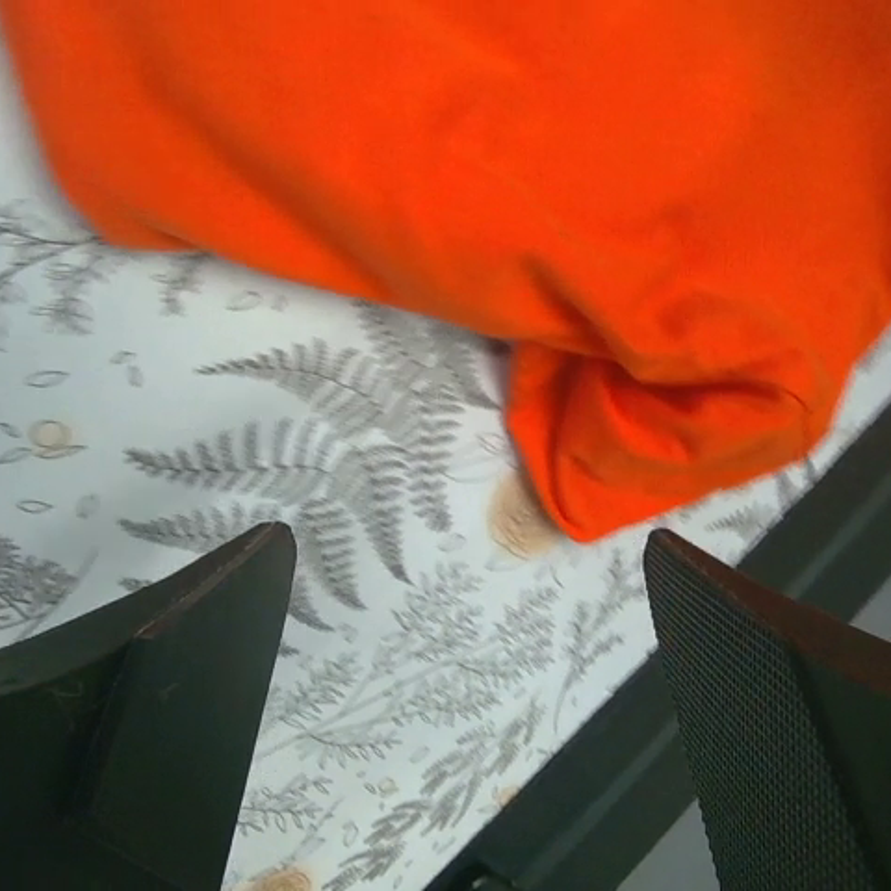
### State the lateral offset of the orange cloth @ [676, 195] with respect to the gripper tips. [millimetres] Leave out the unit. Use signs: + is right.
63

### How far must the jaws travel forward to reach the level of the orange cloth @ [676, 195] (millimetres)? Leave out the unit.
117

